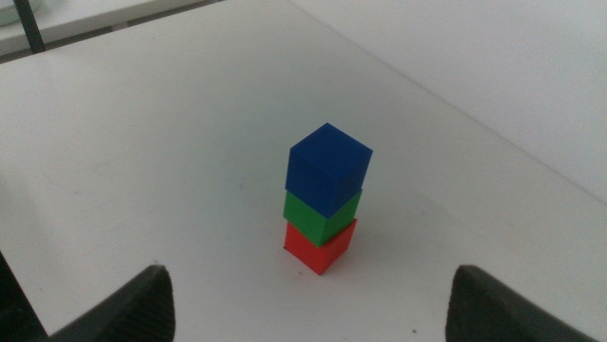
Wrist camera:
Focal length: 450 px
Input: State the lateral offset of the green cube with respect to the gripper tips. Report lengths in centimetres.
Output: To line the gripper up with the green cube, it needs to move 2.1 cm right.
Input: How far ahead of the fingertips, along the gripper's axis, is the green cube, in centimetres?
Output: Along where the gripper points, the separation between its tips and the green cube is 26.3 cm.
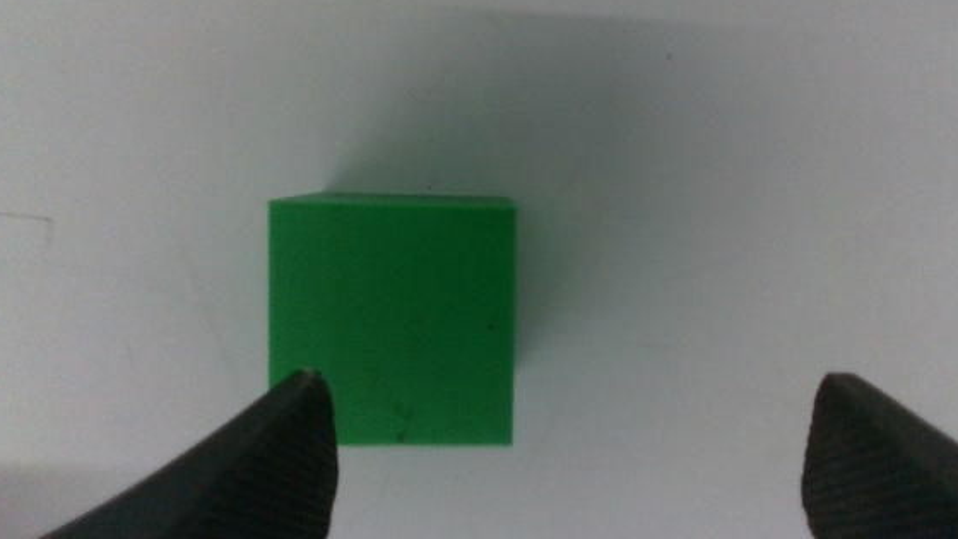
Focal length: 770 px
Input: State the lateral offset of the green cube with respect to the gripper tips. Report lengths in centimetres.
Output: To line the gripper up with the green cube, it needs to move 3.3 cm left.
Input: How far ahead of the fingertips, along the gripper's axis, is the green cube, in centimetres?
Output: Along where the gripper points, the separation between its tips and the green cube is 4.2 cm.
